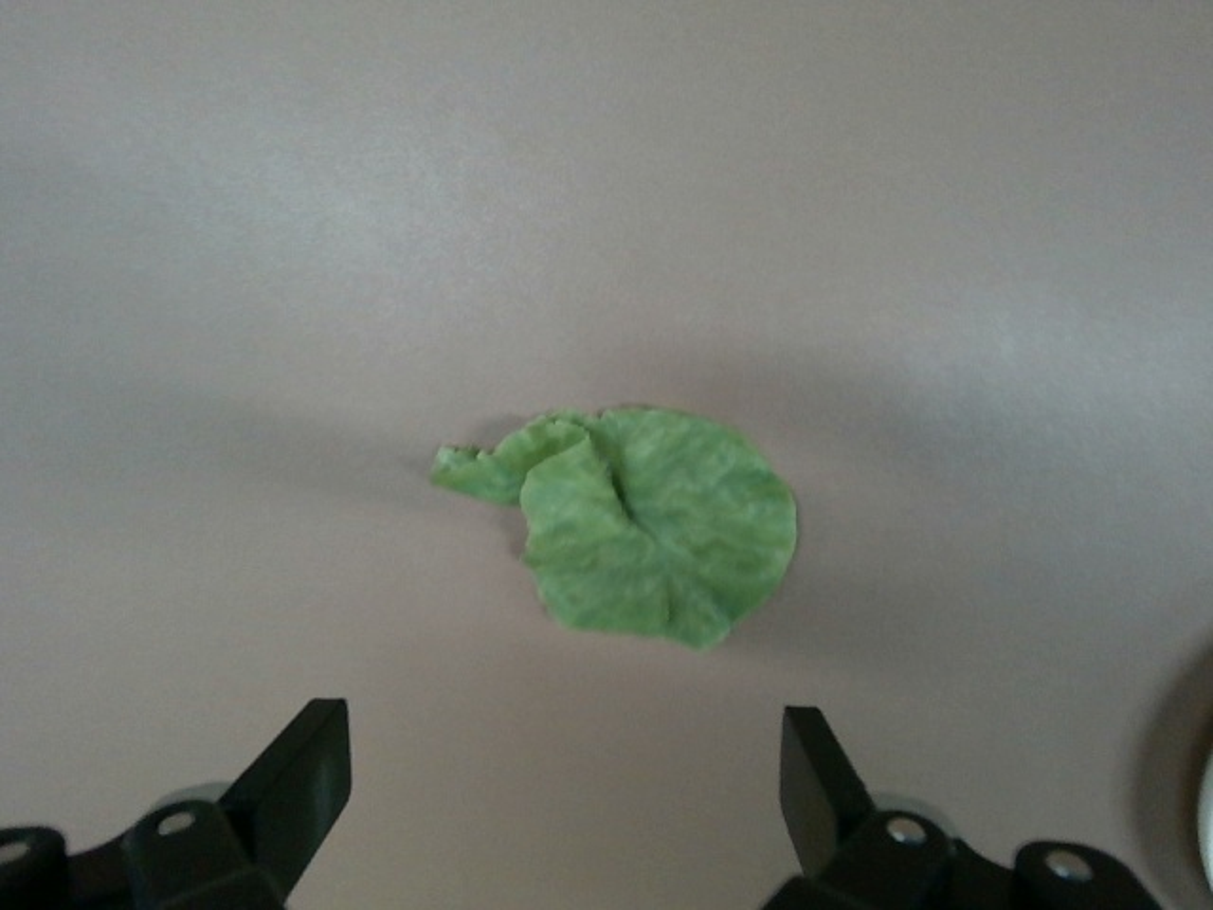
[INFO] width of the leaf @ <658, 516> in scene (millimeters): 96
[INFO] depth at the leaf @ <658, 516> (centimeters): 30.9
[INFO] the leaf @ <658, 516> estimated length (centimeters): 13.6
